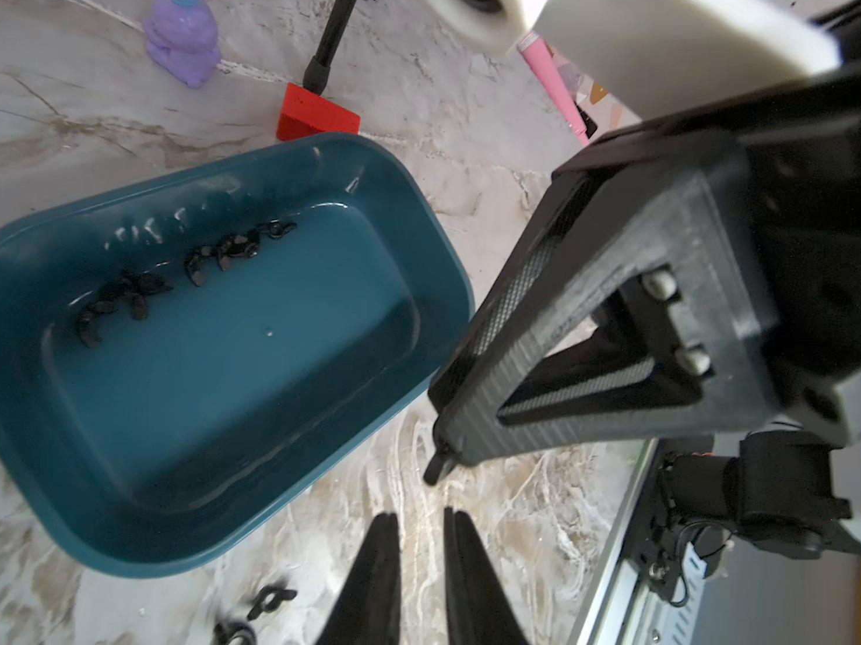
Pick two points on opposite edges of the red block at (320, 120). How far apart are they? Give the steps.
Real size: about 5.8 cm
Opposite edges: (281, 111), (359, 130)
Size in the image = sqrt((359 - 281)^2 + (130 - 111)^2) = 80 px
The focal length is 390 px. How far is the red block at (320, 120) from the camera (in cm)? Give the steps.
Distance = focal length * real size / size in the image = 390 * 5.8 / 80 = 28.3 cm
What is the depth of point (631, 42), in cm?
8.3
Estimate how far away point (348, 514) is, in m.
0.262
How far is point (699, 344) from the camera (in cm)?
8.7
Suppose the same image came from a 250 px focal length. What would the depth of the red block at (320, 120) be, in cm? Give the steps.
Distance = focal length * real size / size in the image = 250 * 5.8 / 80 = 18.1 cm
